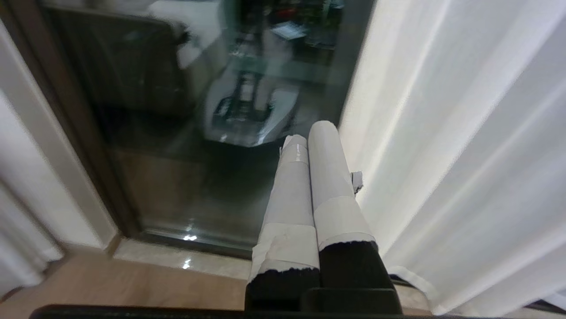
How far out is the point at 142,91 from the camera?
70.4 cm

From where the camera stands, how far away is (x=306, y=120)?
684mm

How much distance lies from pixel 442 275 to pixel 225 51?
930mm

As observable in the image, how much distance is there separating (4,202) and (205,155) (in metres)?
0.69

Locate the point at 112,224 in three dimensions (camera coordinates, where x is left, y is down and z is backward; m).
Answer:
(0.677, 0.249, -1.107)

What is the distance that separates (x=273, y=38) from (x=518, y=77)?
1.429 ft

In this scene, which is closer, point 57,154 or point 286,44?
point 286,44

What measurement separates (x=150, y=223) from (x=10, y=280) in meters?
0.49

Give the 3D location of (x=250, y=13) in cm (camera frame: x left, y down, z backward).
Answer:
(6.6, -28.2, -54.2)

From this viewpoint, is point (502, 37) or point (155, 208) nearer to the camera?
point (502, 37)

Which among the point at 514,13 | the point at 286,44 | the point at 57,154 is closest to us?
the point at 514,13

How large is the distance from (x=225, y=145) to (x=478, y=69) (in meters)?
0.59

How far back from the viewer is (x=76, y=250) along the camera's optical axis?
1.14 m

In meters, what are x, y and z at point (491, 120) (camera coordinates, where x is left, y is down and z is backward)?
(-0.391, -0.076, -0.537)

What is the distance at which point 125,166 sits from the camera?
0.90 metres

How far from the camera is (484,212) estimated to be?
0.69 m

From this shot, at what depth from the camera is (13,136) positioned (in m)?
0.72

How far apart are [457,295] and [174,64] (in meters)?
1.04

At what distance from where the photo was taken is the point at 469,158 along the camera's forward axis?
2.013 feet

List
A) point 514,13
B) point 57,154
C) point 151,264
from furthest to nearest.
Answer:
point 151,264 > point 57,154 > point 514,13

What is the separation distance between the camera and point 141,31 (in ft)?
1.97

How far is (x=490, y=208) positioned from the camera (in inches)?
26.60

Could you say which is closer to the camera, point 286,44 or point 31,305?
point 286,44
